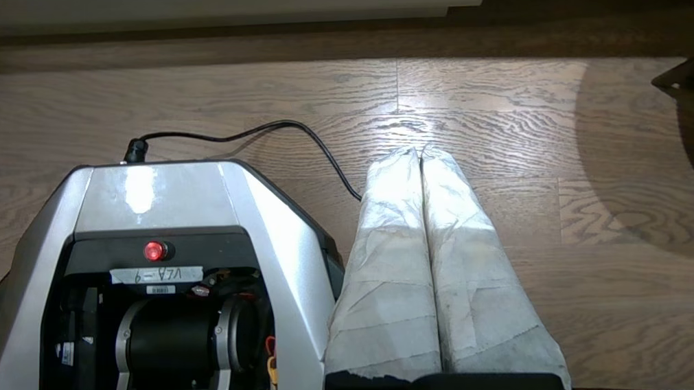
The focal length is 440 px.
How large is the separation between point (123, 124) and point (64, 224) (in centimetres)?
32.9

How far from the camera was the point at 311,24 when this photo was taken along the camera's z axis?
877mm

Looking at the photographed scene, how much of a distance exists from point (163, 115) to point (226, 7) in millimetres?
260

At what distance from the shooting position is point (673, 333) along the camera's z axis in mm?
777

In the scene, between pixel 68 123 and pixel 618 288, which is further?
pixel 68 123

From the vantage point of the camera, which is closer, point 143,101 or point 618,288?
point 618,288

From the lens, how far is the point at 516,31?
0.83 metres

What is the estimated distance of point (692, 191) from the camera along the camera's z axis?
0.78m

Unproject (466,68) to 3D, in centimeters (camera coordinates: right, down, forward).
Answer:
(23.2, -24.6, 84.2)

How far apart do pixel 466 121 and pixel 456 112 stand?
0.03m

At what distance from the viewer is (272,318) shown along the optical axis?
2.222ft

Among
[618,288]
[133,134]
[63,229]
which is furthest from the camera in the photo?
[133,134]

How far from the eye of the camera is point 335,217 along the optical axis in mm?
854

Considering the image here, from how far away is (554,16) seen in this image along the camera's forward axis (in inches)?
32.58

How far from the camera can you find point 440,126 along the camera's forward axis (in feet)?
2.76

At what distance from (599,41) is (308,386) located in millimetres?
800

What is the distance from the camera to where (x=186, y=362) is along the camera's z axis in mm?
648

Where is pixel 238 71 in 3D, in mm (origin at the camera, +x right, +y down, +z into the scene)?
(-213, -246, 894)

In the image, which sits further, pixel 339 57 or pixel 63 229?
pixel 339 57

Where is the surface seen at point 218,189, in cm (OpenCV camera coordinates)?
(-17.4, -0.8, 62.0)

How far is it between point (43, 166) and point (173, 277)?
19.82 inches

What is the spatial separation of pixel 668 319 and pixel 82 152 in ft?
3.85

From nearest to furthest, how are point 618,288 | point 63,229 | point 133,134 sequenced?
point 63,229
point 618,288
point 133,134
